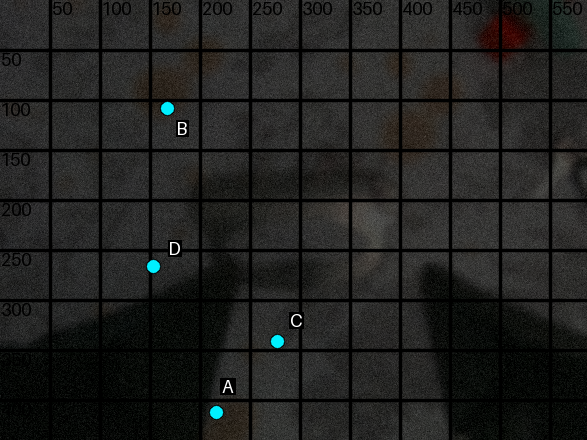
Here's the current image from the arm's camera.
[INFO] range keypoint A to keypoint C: 6.6 centimeters
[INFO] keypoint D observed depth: 29.2 centimeters
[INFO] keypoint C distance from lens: 28.3 centimeters
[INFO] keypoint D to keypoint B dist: 11.5 centimeters
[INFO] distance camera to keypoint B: 29.7 centimeters
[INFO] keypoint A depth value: 28.4 centimeters
